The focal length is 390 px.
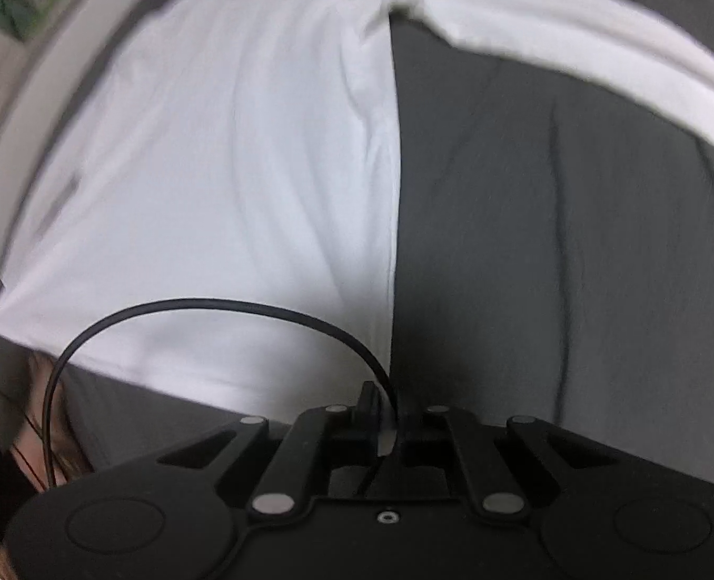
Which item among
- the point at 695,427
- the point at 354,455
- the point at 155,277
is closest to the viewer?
the point at 354,455

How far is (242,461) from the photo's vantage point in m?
0.072

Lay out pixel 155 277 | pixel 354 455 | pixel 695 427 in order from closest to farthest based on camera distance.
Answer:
pixel 354 455, pixel 695 427, pixel 155 277

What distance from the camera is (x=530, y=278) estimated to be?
0.692ft

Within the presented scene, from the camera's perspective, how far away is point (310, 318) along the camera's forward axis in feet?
0.829

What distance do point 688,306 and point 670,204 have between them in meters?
0.065

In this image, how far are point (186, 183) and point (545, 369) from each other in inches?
12.94

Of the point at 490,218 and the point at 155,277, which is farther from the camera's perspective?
the point at 155,277

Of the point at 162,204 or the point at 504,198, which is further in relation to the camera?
the point at 162,204

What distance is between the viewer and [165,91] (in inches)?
15.21

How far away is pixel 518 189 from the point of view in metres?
0.222

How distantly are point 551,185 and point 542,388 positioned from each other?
122 millimetres

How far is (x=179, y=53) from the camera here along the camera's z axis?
0.395m

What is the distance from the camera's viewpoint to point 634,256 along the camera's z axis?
7.38 inches

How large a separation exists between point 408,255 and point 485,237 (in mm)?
48

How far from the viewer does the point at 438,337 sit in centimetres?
22.3

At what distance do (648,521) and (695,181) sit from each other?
0.800ft

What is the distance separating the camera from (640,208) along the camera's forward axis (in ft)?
0.621

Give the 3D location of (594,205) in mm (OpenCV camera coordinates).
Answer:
(141, -52, 201)

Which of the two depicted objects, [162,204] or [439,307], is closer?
[439,307]

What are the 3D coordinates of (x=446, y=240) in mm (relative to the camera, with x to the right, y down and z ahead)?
(54, -30, 232)

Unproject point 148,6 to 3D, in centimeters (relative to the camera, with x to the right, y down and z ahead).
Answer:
(-40.6, -53.5, 52.1)

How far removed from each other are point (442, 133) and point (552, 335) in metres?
0.147
